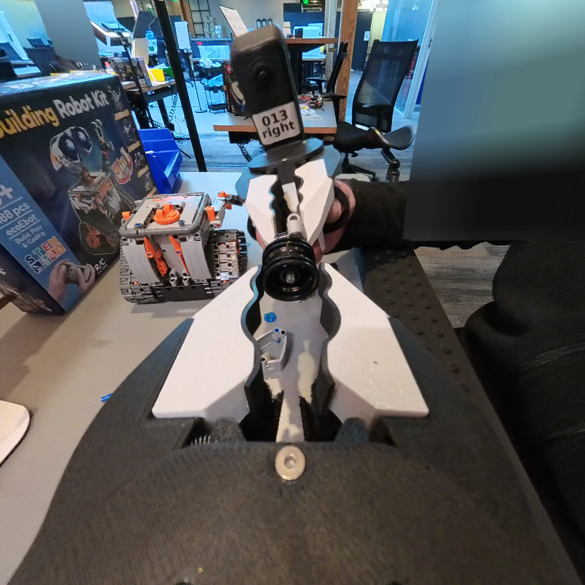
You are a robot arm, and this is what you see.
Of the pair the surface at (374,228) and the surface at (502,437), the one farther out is the surface at (374,228).
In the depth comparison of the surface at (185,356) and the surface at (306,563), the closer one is the surface at (306,563).
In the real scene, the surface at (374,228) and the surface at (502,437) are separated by 271 millimetres, point to point.
